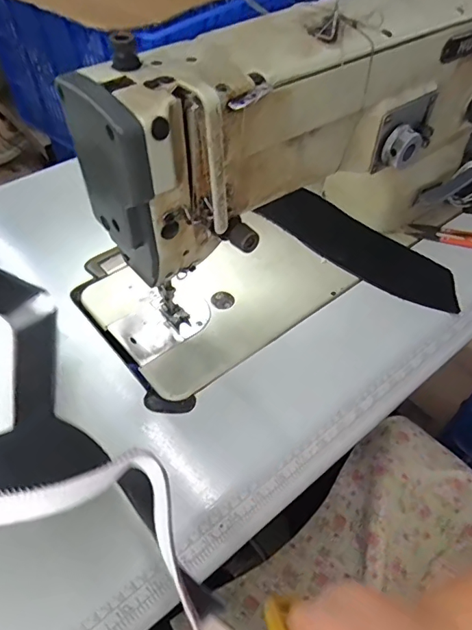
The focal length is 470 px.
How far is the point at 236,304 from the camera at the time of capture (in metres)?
0.50

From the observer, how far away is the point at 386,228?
58.4 centimetres

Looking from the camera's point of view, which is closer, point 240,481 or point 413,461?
point 240,481

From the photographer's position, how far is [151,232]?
353 millimetres

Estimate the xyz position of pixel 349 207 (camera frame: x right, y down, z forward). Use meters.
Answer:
(0.143, -0.133, 0.593)

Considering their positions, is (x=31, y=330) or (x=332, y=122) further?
(x=31, y=330)

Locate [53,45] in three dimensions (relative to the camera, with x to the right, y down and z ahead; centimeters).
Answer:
(-42.0, -62.1, 118.4)

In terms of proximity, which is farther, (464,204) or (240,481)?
(464,204)

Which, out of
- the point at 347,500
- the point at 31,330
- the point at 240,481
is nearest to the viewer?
the point at 240,481

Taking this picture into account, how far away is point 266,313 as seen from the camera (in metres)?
0.50

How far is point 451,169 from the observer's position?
23.51 inches

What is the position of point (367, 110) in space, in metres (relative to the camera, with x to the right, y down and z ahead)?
(0.113, -0.171, 0.407)

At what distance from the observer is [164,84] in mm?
307

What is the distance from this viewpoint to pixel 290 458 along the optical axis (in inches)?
15.60

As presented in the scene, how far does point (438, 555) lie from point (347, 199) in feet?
1.40

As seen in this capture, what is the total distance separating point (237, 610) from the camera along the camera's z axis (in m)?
0.49

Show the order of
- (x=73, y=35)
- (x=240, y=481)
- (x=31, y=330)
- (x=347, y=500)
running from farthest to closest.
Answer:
(x=73, y=35) → (x=347, y=500) → (x=31, y=330) → (x=240, y=481)

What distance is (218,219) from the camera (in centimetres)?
34.0

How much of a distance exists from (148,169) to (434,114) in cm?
31.9

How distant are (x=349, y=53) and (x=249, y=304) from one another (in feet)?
0.80

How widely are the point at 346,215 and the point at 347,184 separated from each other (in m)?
0.04

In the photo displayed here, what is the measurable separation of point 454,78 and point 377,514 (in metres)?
0.45

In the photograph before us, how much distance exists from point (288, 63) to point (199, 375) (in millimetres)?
260
